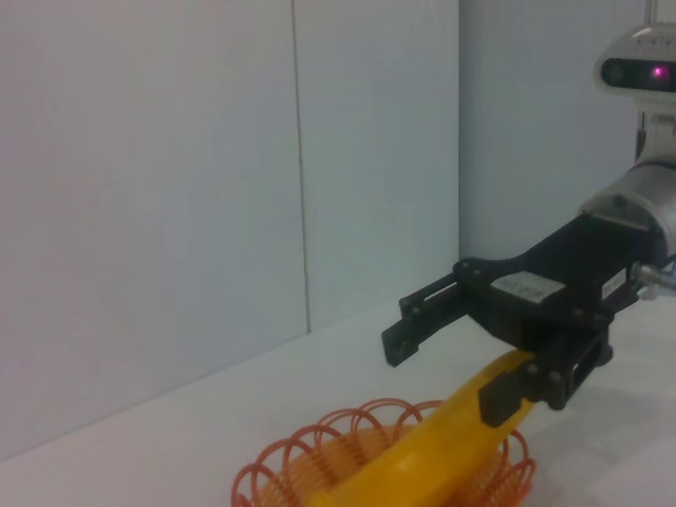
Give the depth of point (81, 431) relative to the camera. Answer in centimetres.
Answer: 50.3 centimetres
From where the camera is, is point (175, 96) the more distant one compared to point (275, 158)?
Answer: no
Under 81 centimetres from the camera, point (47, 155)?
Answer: yes
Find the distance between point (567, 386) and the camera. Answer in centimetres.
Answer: 26.5 centimetres
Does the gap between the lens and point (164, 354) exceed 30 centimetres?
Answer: yes
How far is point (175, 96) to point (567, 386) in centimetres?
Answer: 39.5 centimetres
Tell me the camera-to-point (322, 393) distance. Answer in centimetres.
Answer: 55.7 centimetres
